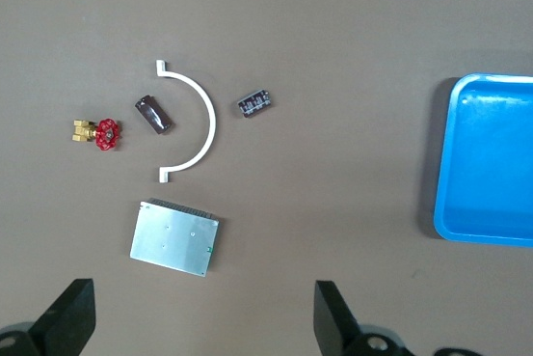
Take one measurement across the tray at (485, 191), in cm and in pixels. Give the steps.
Actual size ≈ 26.1 cm
Edge pixels: (482, 242), (493, 75)
Size in the image = √((493 − 482)² + (242 − 75)²) = 167 px
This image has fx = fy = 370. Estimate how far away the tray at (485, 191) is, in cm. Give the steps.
Depth = focal length × actual size / size in the image = 370 × 26.1 / 167 = 57.8 cm
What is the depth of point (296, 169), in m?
0.622
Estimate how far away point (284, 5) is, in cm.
59.3
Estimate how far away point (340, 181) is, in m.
0.621
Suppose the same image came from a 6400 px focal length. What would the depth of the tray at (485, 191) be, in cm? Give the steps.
Depth = focal length × actual size / size in the image = 6400 × 26.1 / 167 = 1000.2 cm
